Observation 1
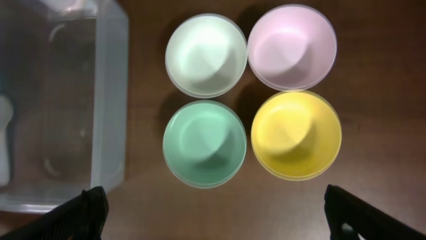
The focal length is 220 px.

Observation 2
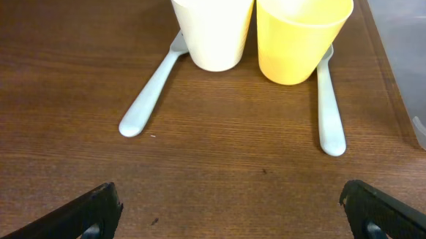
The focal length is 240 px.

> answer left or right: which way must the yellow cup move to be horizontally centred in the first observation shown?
left
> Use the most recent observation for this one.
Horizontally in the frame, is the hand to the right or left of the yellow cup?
left
